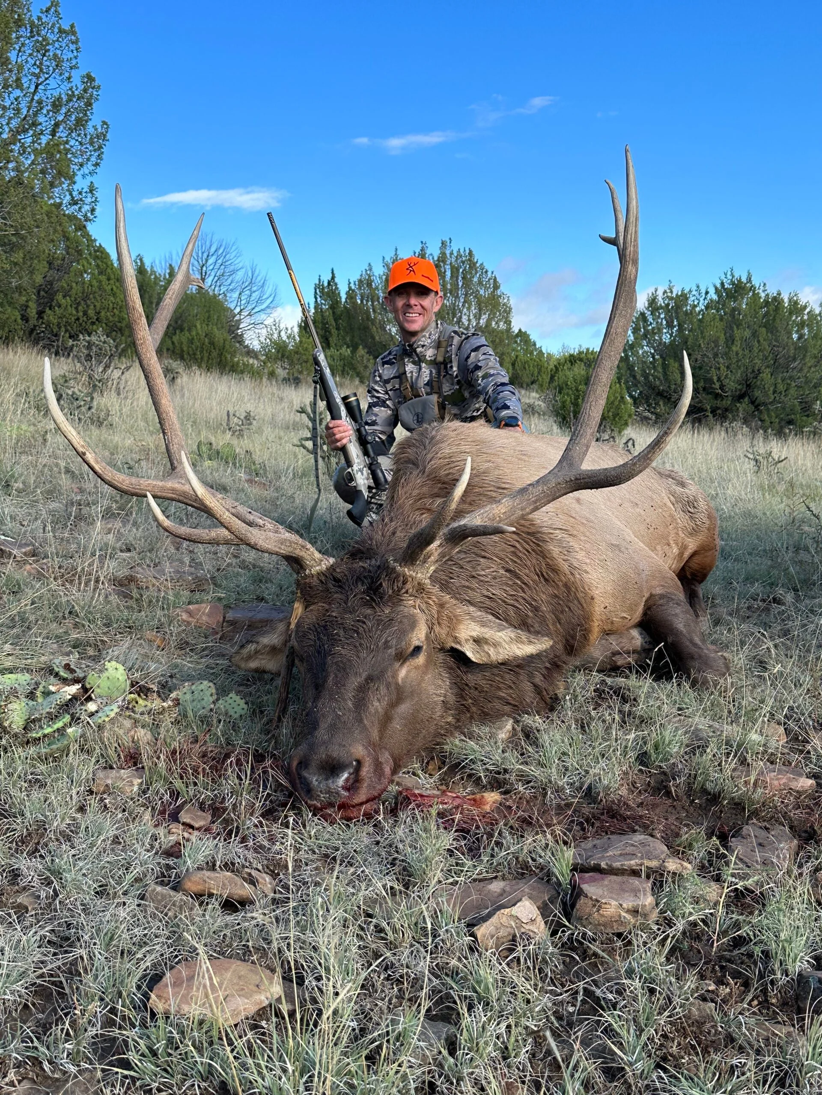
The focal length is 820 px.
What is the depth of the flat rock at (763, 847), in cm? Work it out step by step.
Edge pixels: (729, 841), (797, 848)
Actual size: about 19.1 cm
Size in pixels = sqrt((797 - 729)^2 + (848 - 841)^2) = 68 px
Distance from the camera = focal length * actual size / size in pixels = 820 * 19.1 / 68 = 230.3 cm
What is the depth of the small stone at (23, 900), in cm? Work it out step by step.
Edge pixels: (6, 906), (40, 895)
Actual size: about 9.2 cm
Size in pixels = sqrt((40 - 6)^2 + (906 - 895)^2) = 36 px
Distance from the camera = focal length * actual size / size in pixels = 820 * 9.2 / 36 = 209.6 cm
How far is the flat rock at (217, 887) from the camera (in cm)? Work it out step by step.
Edge pixels: (180, 879), (256, 891)
Actual size: about 20.4 cm
Size in pixels = sqrt((256 - 180)^2 + (891 - 879)^2) = 77 px
Distance from the camera = focal length * actual size / size in pixels = 820 * 20.4 / 77 = 217.2 cm
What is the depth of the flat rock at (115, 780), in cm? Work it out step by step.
Edge pixels: (93, 781), (143, 780)
Actual size: about 16.6 cm
Size in pixels = sqrt((143 - 93)^2 + (781 - 780)^2) = 50 px
Distance from the camera = focal length * actual size / size in pixels = 820 * 16.6 / 50 = 272.2 cm
